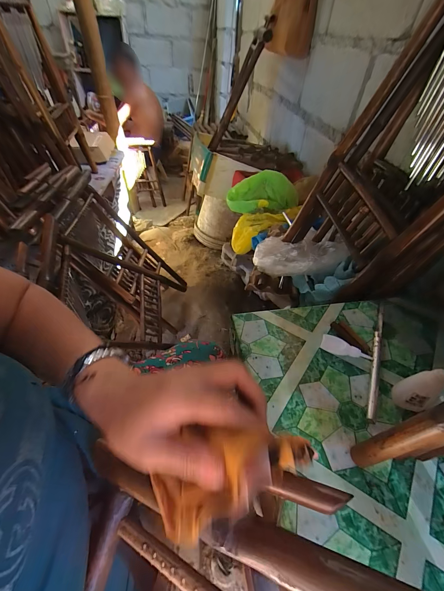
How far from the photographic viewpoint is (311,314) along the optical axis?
466 millimetres

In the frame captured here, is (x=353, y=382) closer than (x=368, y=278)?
Yes

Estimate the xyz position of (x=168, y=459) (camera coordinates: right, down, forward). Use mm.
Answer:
(-38, 116, 179)

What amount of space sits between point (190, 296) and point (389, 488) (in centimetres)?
93.9

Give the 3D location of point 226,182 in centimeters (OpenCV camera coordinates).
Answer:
(2.1, -49.8, 112.0)

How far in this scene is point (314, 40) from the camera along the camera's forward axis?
904 millimetres

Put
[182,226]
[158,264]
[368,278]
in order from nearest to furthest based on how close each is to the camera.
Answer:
[368,278]
[158,264]
[182,226]

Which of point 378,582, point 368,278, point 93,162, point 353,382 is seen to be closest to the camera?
point 378,582

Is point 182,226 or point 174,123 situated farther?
point 174,123

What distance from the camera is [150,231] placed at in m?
1.652

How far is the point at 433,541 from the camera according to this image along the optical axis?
269mm

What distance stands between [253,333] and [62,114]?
3.679 ft

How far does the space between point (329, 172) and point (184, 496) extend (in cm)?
64.6

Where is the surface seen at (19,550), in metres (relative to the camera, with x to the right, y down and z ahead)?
(-0.124, 0.157, 0.156)

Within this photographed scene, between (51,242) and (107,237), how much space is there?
56.0 cm

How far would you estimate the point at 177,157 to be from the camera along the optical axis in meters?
2.325

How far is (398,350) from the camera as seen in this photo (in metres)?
0.426

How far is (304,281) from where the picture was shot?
642mm

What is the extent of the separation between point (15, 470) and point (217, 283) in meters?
1.092

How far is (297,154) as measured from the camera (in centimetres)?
110.4

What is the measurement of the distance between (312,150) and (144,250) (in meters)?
0.777

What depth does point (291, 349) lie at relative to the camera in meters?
0.415

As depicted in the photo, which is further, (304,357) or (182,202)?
(182,202)
